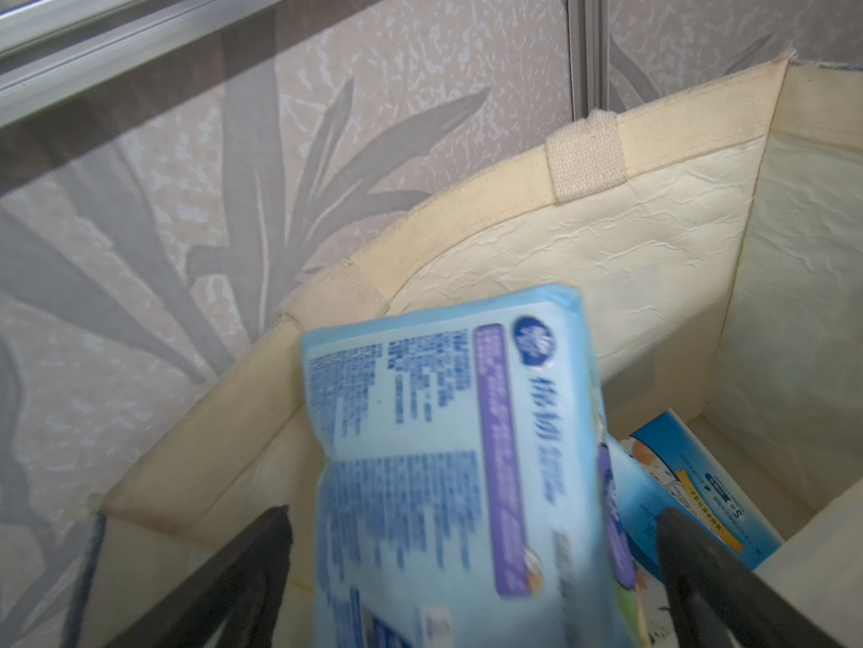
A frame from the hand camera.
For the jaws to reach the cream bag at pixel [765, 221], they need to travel 6.5 in right, 1.7 in up and 5.8 in forward.
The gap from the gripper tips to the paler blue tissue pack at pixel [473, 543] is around 0.2 in.
